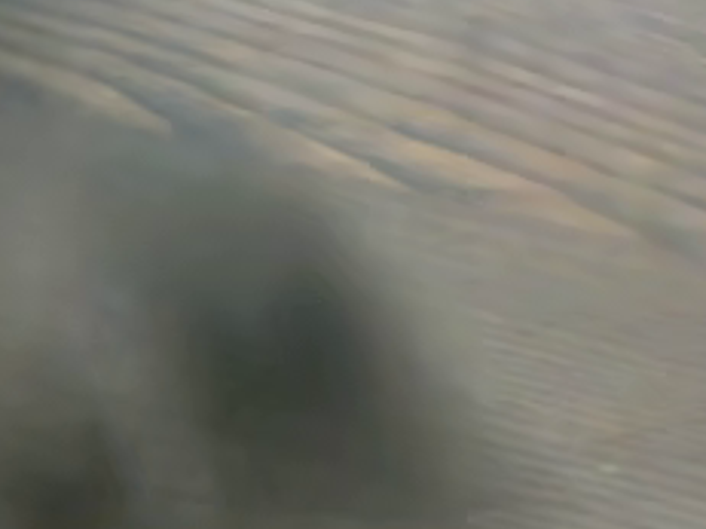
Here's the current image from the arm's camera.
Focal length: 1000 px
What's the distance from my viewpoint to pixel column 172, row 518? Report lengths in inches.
10.3

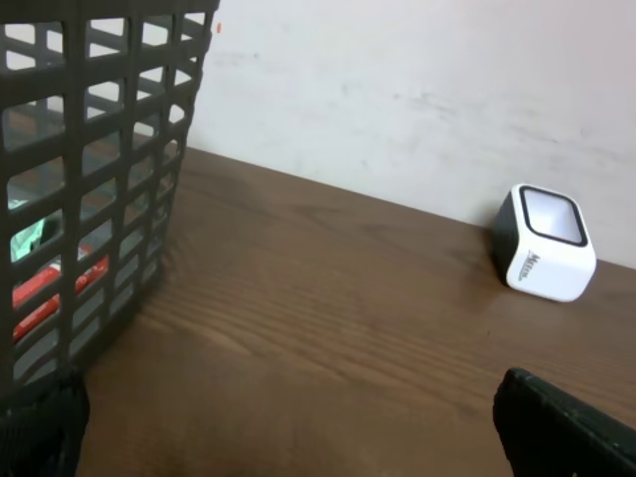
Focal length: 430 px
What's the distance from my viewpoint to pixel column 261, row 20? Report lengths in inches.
21.1

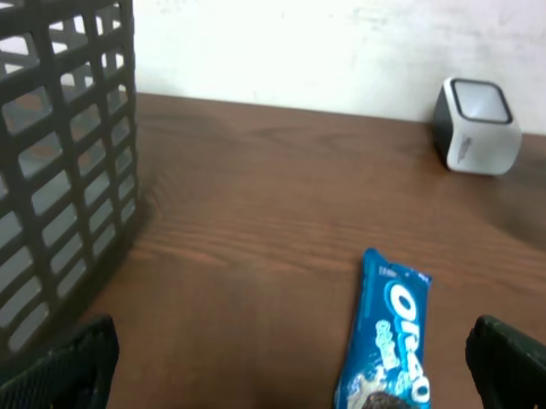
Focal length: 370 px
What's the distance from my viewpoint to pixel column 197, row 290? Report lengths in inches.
11.8

